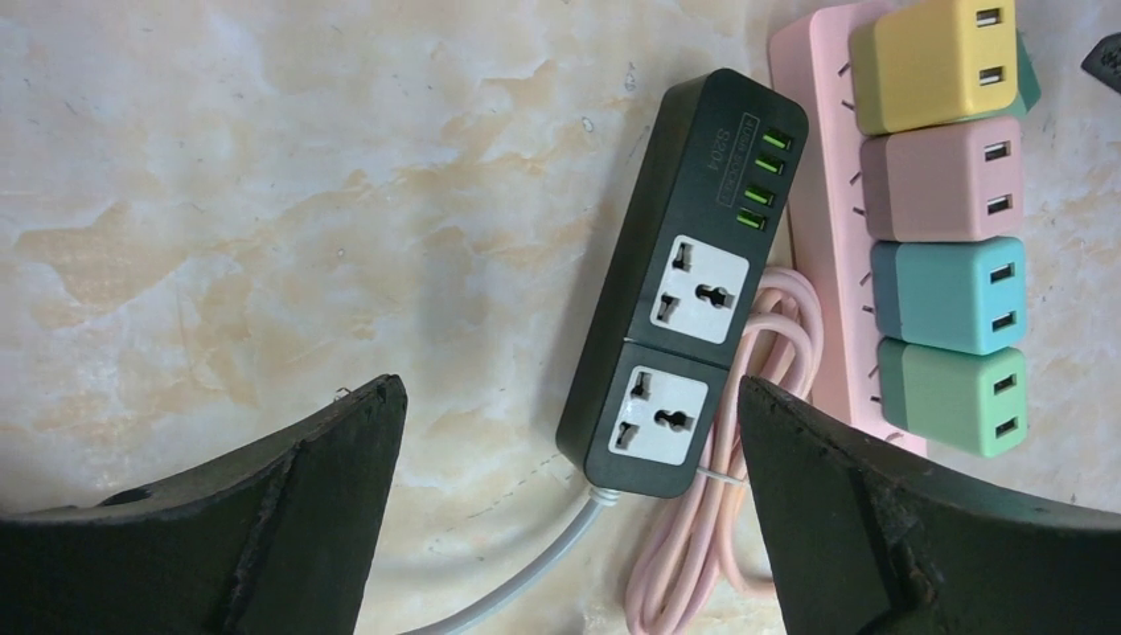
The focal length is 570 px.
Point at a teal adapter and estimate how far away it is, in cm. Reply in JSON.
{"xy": [947, 285], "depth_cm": 20.7}
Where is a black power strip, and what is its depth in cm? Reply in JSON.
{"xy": [730, 126], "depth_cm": 20.4}
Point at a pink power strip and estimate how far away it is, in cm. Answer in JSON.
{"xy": [811, 73], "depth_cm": 21.6}
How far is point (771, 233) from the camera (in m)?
0.217
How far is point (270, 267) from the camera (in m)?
0.191
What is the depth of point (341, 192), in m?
0.194
